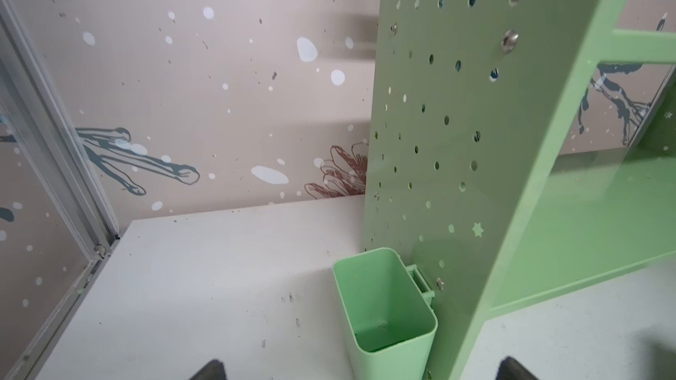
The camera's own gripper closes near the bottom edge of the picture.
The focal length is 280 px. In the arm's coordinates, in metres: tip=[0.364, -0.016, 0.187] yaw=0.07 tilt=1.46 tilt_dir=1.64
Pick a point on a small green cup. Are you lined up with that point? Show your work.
Small green cup: at (387, 326)
Spot straight below the gripper: below the picture
Gap right in the picture ≈ 0.041 m
Gap up in the picture ≈ 0.140 m
Picture right, in the arm's axes = (cos(yaw), sin(yaw)) = (cos(0.07), sin(0.07)) = (0.998, 0.070)
Picture up, in the arm's axes = (-sin(yaw), cos(yaw)) = (-0.070, 0.998)
Move = gap right * picture right + gap up * picture up = 0.041 * (0.998, 0.070) + 0.140 * (-0.070, 0.998) = (0.031, 0.143) m
New position = tip + move = (0.364, -0.016) + (0.031, 0.143) = (0.395, 0.127) m
Distance to move = sqrt(0.031^2 + 0.143^2) = 0.146 m
Lined up (within 0.02 m)? 0.146 >= 0.02, so no
